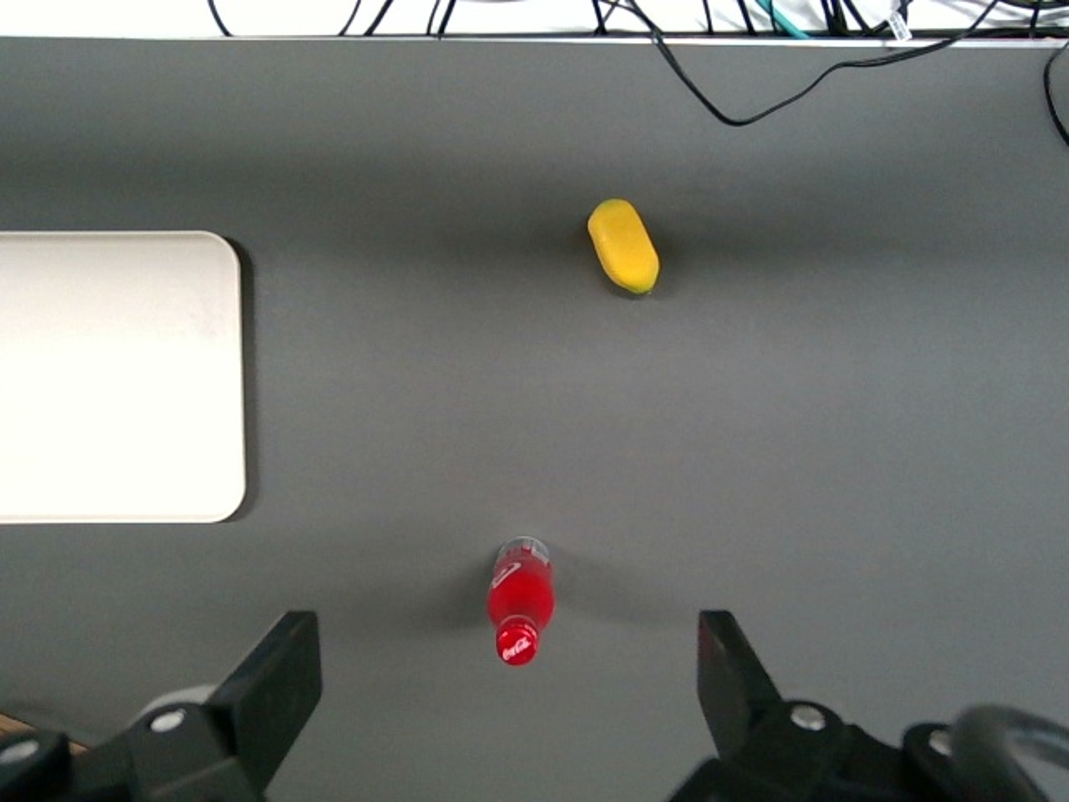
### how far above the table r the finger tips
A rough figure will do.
44cm

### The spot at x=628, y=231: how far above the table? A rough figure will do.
5cm

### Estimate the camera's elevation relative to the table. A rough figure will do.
60cm

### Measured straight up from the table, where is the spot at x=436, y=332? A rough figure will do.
0cm

